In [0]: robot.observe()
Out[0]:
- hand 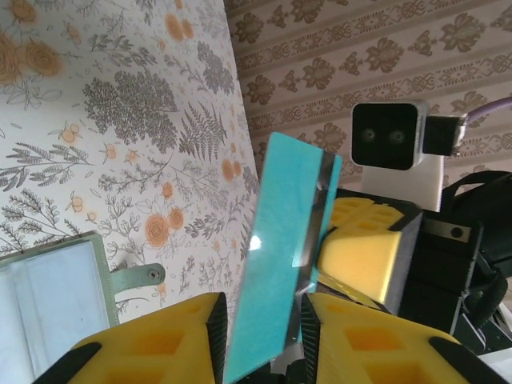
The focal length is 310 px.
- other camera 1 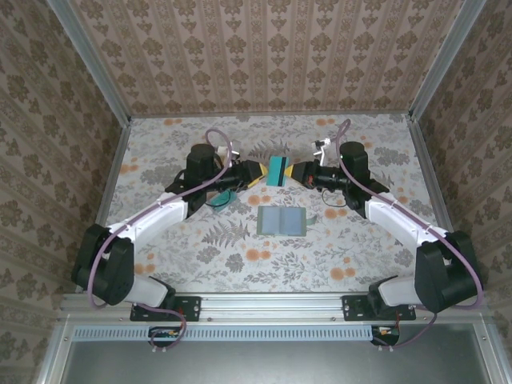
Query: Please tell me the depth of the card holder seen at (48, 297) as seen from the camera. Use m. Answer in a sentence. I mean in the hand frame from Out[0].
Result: From the lens, the card holder seen at (48, 297) is about 0.239 m away.
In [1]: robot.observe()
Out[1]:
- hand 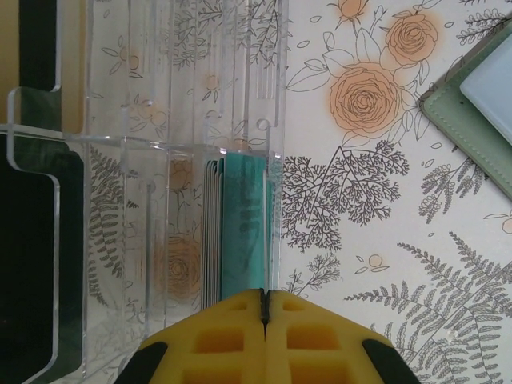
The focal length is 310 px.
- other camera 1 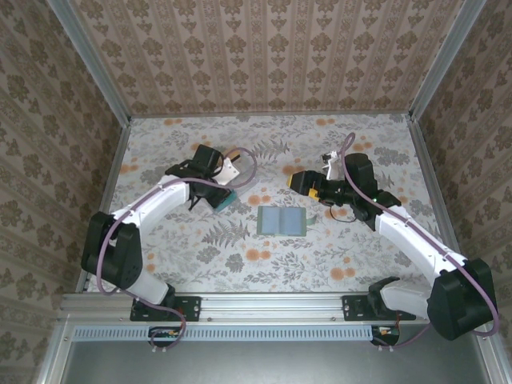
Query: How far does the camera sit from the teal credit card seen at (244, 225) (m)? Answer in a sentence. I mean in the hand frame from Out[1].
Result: The teal credit card seen at (244, 225) appears at a camera distance of 0.129 m.
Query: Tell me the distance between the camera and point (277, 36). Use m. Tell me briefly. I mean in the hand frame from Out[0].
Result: The picture puts point (277, 36) at a depth of 0.691 m.
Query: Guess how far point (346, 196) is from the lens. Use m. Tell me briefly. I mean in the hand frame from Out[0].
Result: The camera sees point (346, 196) at a depth of 0.201 m.
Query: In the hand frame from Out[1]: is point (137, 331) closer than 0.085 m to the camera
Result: no
